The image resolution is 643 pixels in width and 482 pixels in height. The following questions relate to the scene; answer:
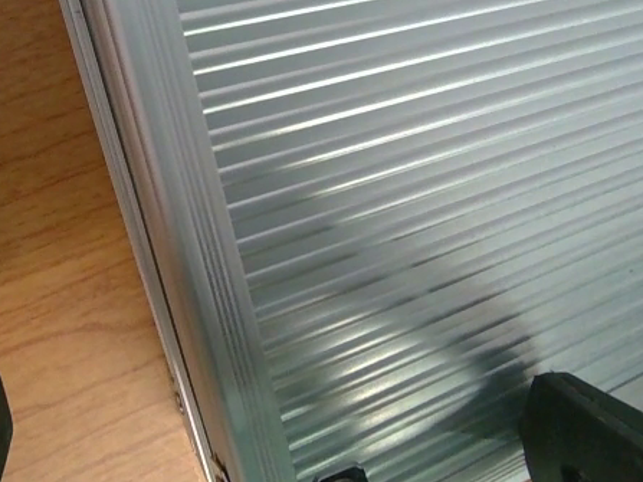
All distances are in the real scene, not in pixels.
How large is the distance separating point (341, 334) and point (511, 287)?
3.1cm

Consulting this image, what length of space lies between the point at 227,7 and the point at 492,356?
6.8cm

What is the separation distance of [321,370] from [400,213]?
25 mm

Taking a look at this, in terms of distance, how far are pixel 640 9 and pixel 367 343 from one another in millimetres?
72

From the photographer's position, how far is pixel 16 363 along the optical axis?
12.0cm

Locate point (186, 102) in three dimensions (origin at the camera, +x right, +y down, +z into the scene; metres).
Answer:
(-0.017, -0.017, 0.067)

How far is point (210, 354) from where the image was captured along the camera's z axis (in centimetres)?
7.5

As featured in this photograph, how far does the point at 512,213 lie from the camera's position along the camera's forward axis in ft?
0.304

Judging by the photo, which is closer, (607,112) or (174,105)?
(174,105)

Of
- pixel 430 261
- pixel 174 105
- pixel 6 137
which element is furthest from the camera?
pixel 6 137

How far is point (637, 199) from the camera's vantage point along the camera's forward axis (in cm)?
10.4

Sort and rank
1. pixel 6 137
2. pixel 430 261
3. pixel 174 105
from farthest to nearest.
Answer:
pixel 6 137 → pixel 430 261 → pixel 174 105

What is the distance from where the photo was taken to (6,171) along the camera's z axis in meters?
0.113

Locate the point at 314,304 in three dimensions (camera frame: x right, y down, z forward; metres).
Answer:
(-0.001, 0.009, 0.081)

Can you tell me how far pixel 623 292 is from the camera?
107 millimetres

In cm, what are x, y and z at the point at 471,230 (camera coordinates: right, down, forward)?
(2.3, -0.2, 9.0)

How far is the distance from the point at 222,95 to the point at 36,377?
89mm

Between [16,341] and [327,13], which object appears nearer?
[327,13]

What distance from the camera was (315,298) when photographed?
0.265 ft

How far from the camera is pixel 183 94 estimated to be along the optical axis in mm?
67

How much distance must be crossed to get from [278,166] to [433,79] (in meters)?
0.026

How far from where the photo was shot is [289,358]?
81 mm
